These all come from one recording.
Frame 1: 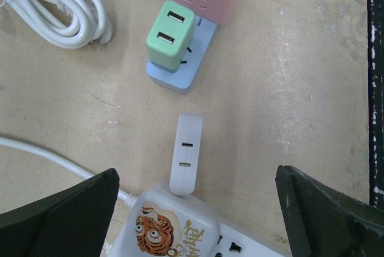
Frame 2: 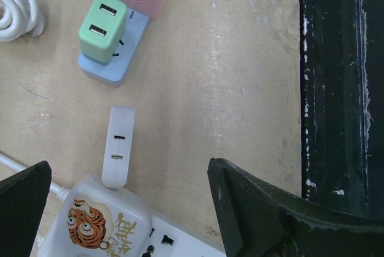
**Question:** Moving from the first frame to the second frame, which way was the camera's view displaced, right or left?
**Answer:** right

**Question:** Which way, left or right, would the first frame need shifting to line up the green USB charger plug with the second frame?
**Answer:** left

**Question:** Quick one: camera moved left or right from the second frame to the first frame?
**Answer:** left

